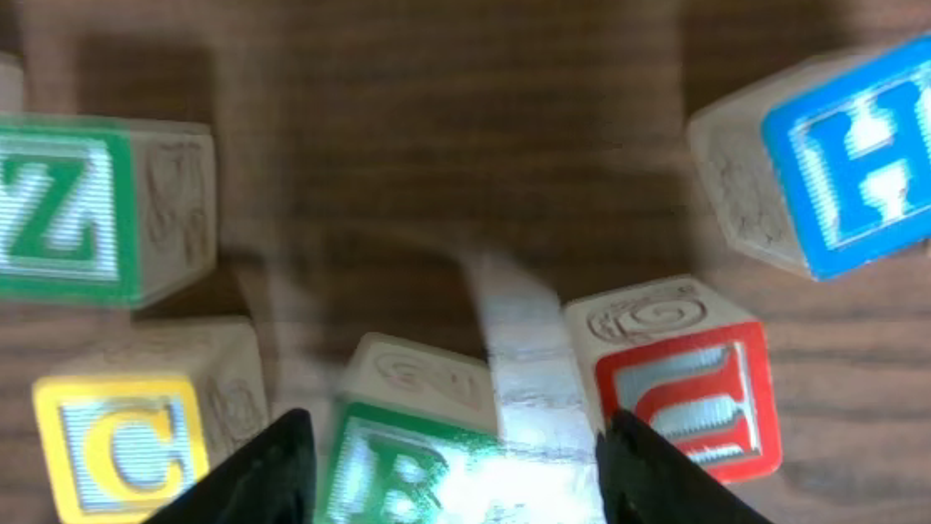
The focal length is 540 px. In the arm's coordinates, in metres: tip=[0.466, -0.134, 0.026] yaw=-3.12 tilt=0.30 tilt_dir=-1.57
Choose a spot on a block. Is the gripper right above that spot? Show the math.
Block: at (152, 406)
Where the gripper would land: (448, 439)
Gap right in the image ≈ -0.052 m
Gap up in the image ≈ 0.005 m
Image right, in the arm's axes = (cos(yaw), sin(yaw)) = (cos(-3.12), sin(-3.12)) = (-1.000, -0.022)
Image up, in the arm's axes = (-sin(yaw), cos(yaw)) = (0.022, -1.000)
Move = gap right × image right + gap up × image up = -0.052 × (-1.000, -0.022) + 0.005 × (0.022, -1.000) = (0.052, -0.004) m
Goal = tip + move = (0.466, -0.134) + (0.052, -0.004) = (0.518, -0.138) m
Distance to move = √(0.052² + (-0.004)²) = 0.052 m
Lined up (within 0.02 m)? 0.052 ≥ 0.02, so no
